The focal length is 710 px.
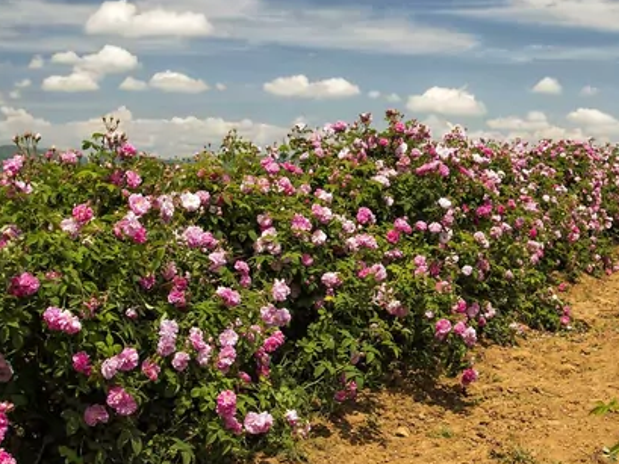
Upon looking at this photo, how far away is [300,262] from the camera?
455 centimetres

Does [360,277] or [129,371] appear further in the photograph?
[360,277]

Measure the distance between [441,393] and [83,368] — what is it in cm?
264

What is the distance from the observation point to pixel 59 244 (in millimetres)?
3253

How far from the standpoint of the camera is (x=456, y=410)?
4660mm

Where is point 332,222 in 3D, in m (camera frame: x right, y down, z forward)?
(0.16, -0.06, 4.83)

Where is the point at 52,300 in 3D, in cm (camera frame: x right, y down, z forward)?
(-105, 29, 308)

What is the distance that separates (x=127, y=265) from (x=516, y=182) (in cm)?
571

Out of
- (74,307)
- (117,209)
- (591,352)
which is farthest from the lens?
(591,352)

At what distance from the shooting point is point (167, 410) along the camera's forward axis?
357 centimetres

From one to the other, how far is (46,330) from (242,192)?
1672 millimetres

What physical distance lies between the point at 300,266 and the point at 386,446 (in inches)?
47.9

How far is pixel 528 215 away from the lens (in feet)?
24.0

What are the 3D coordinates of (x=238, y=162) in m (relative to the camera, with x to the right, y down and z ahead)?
(-0.47, -0.47, 4.98)

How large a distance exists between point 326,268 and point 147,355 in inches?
61.8

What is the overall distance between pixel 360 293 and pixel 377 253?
1.38ft

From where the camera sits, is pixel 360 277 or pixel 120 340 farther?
pixel 360 277

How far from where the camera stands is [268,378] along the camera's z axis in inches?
160

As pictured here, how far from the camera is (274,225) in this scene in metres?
4.54

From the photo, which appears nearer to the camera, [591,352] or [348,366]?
[348,366]

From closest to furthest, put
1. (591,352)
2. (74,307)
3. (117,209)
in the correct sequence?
(74,307)
(117,209)
(591,352)

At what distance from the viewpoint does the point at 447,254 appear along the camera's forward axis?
5.61m

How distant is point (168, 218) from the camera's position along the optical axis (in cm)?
381
